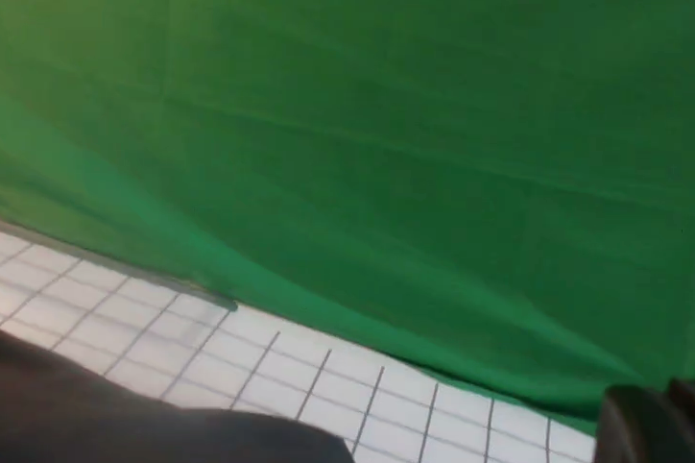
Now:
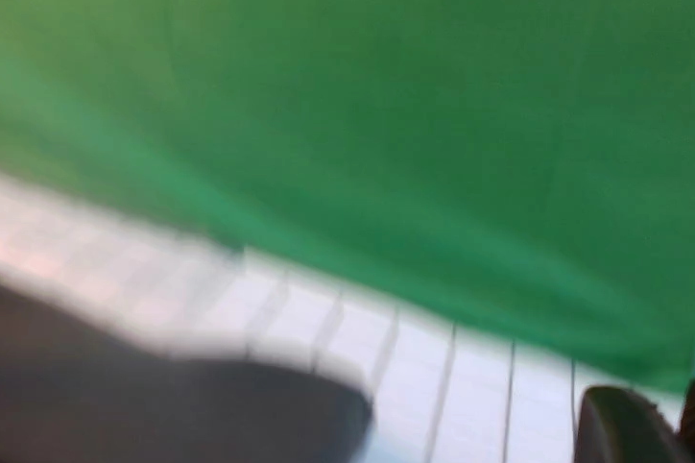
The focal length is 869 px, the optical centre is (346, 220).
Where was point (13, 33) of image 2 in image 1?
[20, 97]
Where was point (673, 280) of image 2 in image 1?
[639, 330]
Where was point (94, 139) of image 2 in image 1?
[95, 196]
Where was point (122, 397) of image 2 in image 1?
[122, 455]
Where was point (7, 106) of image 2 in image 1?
[13, 164]
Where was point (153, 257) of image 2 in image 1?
[150, 308]
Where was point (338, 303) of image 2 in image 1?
[325, 350]
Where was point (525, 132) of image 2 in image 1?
[498, 192]
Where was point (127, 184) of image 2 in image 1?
[126, 238]
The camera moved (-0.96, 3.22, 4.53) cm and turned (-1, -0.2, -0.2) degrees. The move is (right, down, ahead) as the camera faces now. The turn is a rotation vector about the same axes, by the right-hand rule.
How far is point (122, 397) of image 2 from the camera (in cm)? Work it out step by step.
In image 1: (122, 455)
Lens distortion: small
Corrected for the turn = (122, 455) rotated by (1, 0.2, 0.2) degrees = (125, 438)
Parallax in y = 438 - 397 = 41 px
Pixels from centre = 438 - 220 = 218 px
Depth = (focal length * move down - pixels from centre * move ahead) / parallax = (869 * 3.22 - 218 * 4.53) / 41 = (2798.18 - 987.54) / 41 = 1810.64 / 41 = 44.2 cm
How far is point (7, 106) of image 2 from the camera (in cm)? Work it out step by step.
In image 1: (13, 164)
Lens distortion: small
Corrected for the turn = (13, 164) rotated by (1, 0.2, 0.2) degrees = (16, 148)
Parallax in y = 148 - 106 = 42 px
Pixels from centre = 148 - 220 = -72 px
Depth = (focal length * move down - pixels from centre * move ahead) / parallax = (869 * 3.22 - (-72) * 4.53) / 42 = (2798.18 - (-326.16)) / 42 = 3124.34 / 42 = 74.4 cm
